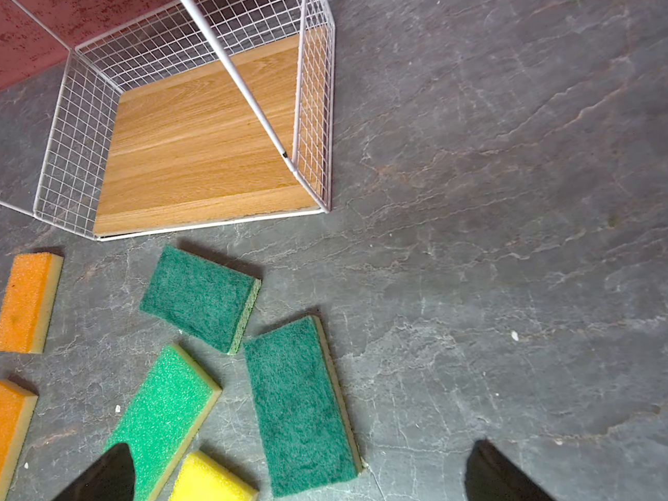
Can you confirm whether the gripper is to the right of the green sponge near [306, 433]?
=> No.
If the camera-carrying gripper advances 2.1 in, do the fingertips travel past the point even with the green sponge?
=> No.
